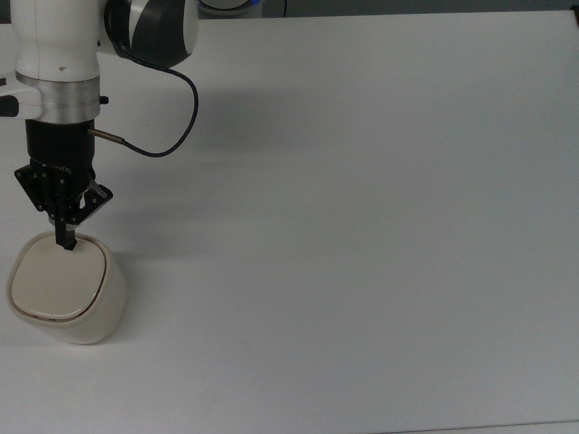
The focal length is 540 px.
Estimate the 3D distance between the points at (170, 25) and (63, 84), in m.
0.14
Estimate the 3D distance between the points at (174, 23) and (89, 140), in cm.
16.4
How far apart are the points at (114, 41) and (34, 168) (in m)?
0.18
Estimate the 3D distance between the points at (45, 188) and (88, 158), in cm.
7.2
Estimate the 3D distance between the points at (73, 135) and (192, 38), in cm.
17.7
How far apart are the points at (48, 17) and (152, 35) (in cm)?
11.5
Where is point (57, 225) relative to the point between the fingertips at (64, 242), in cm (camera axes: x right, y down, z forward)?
0.0, -2.3, -2.4
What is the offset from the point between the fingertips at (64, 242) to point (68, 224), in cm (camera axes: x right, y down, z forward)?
1.5, -2.4, -2.7
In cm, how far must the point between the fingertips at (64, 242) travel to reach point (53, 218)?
4.3
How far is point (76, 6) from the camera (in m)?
0.53
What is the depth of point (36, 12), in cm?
52.0
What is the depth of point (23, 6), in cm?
52.1
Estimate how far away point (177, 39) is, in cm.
60.9
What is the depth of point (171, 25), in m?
0.60
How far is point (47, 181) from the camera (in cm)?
64.5
